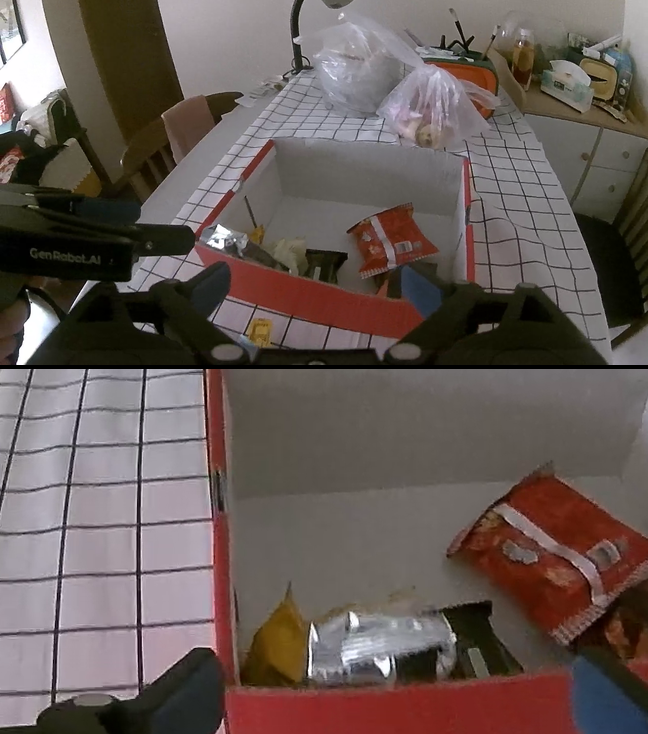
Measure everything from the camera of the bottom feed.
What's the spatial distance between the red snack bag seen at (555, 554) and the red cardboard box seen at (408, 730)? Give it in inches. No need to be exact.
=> 6 in
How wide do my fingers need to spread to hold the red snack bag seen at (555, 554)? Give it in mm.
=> 92 mm
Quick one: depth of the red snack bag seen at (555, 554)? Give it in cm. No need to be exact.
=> 39 cm
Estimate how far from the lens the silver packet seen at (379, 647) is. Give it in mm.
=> 229 mm
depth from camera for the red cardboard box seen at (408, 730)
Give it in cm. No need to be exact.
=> 27 cm
